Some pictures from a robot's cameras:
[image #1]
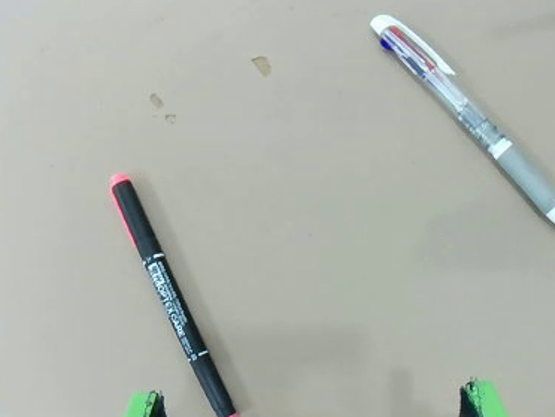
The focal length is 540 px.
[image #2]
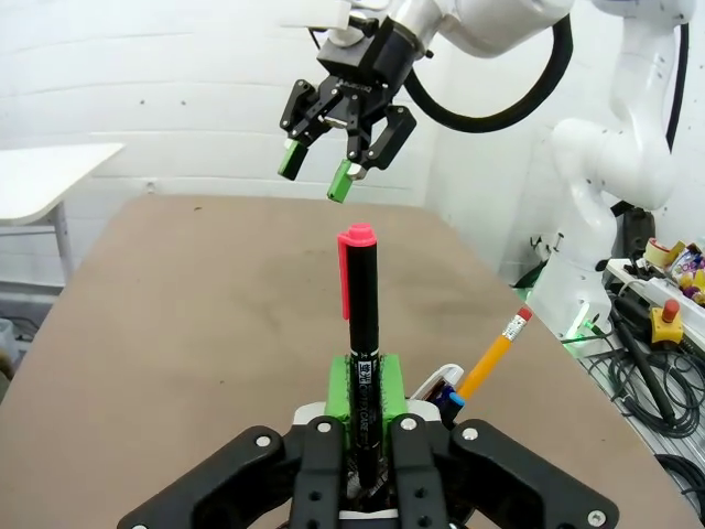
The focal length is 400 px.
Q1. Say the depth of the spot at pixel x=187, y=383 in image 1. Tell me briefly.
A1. About 247 millimetres.

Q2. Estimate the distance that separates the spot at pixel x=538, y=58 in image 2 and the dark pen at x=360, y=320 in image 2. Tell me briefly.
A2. Around 1872 millimetres.

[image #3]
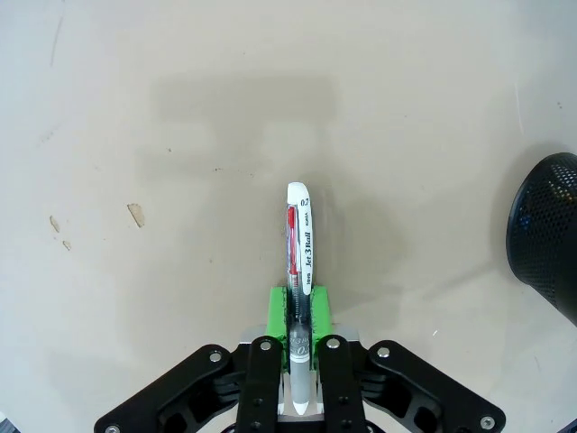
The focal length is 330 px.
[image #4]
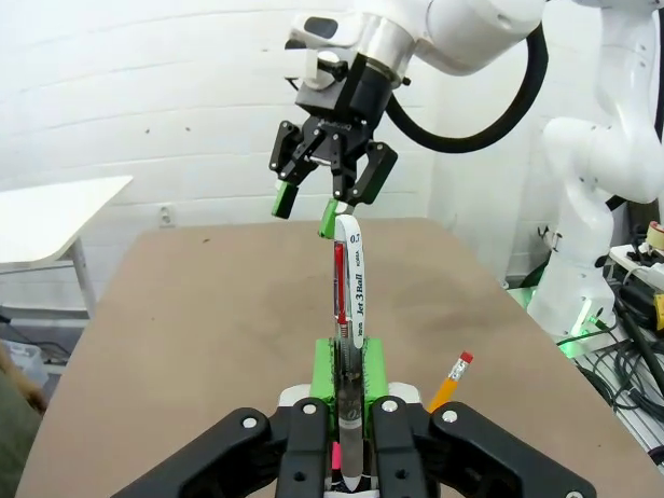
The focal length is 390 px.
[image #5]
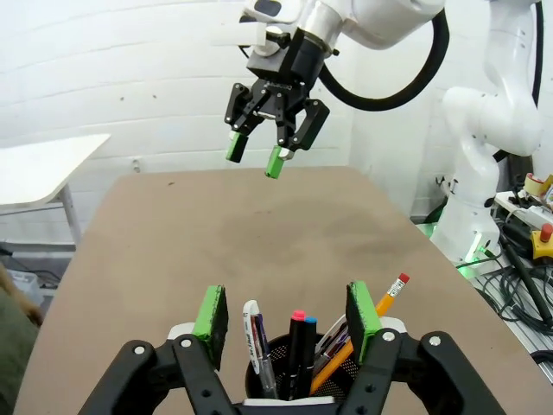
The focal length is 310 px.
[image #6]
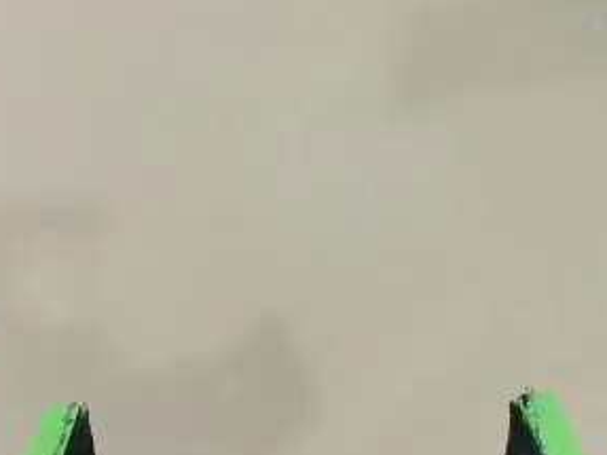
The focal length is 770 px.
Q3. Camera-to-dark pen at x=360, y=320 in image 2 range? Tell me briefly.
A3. Close to 126 millimetres.

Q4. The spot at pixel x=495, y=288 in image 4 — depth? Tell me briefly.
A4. 550 millimetres.

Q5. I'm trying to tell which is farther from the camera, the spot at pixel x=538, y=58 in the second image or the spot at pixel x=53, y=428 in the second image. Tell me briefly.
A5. Probably the spot at pixel x=538, y=58 in the second image.

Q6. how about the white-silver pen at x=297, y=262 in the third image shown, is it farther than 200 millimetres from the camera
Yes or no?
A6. No.

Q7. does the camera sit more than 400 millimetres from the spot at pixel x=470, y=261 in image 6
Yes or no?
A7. No.

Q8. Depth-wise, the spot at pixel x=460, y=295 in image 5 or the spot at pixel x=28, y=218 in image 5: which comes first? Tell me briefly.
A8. The spot at pixel x=460, y=295 in image 5 is closer.

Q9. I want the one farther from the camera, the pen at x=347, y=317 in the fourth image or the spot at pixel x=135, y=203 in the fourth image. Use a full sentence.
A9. I'd go with the spot at pixel x=135, y=203 in the fourth image.

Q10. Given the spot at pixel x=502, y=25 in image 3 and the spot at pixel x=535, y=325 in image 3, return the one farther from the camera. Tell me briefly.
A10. My answer is the spot at pixel x=535, y=325 in image 3.

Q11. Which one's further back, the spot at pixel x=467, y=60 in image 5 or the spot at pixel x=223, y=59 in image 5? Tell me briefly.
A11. The spot at pixel x=467, y=60 in image 5 is farther.

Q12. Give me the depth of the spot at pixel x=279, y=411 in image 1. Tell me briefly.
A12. 237 millimetres, roughly.

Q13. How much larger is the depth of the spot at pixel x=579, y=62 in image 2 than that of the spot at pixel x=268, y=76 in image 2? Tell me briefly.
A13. Estimated 218 millimetres.

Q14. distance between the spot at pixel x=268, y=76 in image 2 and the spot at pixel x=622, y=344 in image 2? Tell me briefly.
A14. I'd say 1390 millimetres.

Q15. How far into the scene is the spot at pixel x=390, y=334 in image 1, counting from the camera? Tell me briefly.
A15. 235 millimetres from the camera.

